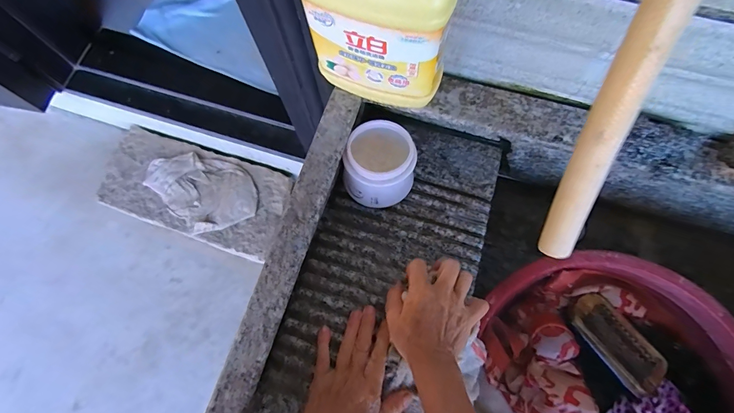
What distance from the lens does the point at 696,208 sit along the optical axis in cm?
57.1

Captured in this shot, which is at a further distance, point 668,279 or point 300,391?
point 668,279

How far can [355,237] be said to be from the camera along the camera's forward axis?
20.07 inches

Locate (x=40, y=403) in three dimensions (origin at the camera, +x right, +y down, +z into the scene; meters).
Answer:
(-0.957, 0.577, 1.099)

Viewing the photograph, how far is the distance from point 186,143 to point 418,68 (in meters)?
1.038

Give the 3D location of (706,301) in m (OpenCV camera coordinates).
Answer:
(0.425, 0.119, 0.470)

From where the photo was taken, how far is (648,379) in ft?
1.541

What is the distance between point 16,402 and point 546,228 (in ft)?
5.040

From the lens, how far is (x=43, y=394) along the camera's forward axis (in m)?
1.107

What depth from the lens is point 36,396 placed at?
43.40 inches

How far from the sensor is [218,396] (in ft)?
1.250

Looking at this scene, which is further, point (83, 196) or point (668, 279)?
point (83, 196)

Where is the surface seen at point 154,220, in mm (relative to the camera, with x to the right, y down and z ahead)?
(-652, 42, 1150)

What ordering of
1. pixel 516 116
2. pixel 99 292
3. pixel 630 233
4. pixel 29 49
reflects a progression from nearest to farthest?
1. pixel 516 116
2. pixel 630 233
3. pixel 29 49
4. pixel 99 292

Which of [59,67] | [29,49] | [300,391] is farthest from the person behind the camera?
[59,67]

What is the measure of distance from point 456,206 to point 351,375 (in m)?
0.264

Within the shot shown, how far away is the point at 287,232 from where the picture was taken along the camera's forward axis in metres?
0.431

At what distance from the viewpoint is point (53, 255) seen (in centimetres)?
123.8

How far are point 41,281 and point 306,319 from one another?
1.242 meters

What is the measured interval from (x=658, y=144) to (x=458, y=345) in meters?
0.316

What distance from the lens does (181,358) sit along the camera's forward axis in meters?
1.124

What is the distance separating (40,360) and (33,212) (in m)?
0.499

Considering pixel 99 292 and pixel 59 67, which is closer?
pixel 59 67
